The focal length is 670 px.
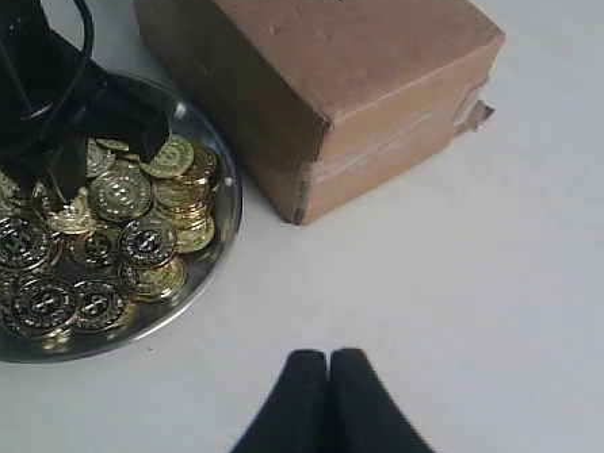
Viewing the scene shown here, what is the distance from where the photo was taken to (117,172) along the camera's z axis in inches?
15.90

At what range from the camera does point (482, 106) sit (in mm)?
473

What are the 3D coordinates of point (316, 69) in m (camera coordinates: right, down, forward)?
(0.007, -0.081, 0.342)

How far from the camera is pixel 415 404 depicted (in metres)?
0.365

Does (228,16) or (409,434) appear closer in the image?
(409,434)

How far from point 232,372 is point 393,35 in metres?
0.203

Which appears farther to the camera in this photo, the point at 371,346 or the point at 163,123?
the point at 371,346

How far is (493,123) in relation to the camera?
48.2 centimetres

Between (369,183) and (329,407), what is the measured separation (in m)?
0.329

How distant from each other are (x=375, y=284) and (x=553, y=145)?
184mm

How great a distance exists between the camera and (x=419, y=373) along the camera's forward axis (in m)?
0.374

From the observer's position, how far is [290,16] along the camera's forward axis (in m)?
0.361

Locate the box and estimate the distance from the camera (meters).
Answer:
(312,38), 0.354 meters

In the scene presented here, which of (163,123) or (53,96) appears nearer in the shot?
(53,96)

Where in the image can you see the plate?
(222, 227)

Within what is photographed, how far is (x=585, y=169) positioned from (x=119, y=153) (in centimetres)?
31.8

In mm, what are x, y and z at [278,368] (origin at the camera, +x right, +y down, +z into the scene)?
(-13, 78, 366)

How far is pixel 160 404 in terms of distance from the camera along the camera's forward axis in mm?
349

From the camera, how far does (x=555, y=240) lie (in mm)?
435
